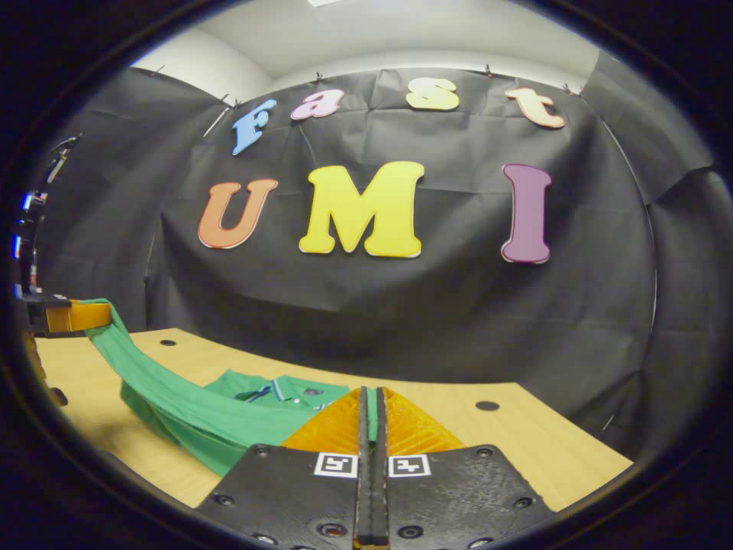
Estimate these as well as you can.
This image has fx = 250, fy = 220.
**Tell me how far into the scene point (334, 128) sits, measured from the camera.**
Roughly 72.0 cm

**Depth to point (193, 289), please.**
Roughly 73.0 cm

**Guess how far point (563, 388) is from the lens.**
Roughly 42.5 cm

**Which one's nearer, point (277, 205) or point (523, 376)?**
Point (523, 376)

**Determine whether point (219, 298) is positioned at a distance of less than 30 cm from the camera. Yes or no?**
No

**What's the distance to point (453, 308) from the camera position?**
Roughly 57.9 cm

